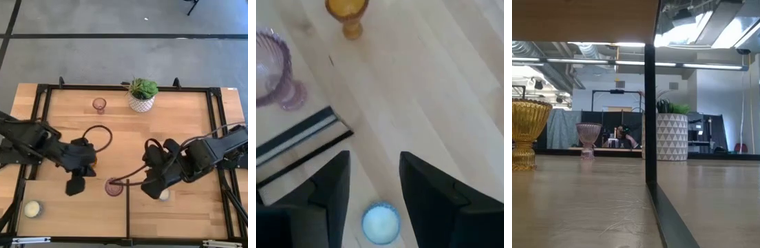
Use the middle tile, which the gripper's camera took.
Question: To line the tool tip up with the white holder at pixel column 381, row 224, do you move up or down in the image?
(a) up
(b) down
Answer: (b) down

Question: how far left or right do the fingers have to go to be in line with the white holder at pixel column 381, row 224
(a) right: 2.9 centimeters
(b) left: 2.9 centimeters
Answer: (a) right: 2.9 centimeters

Question: I want to know how far the white holder at pixel column 381, row 224 is from the camera.
(a) 4.5 centimeters
(b) 17.5 centimeters
(c) 8.8 centimeters
(d) 34.7 centimeters
Answer: (d) 34.7 centimeters

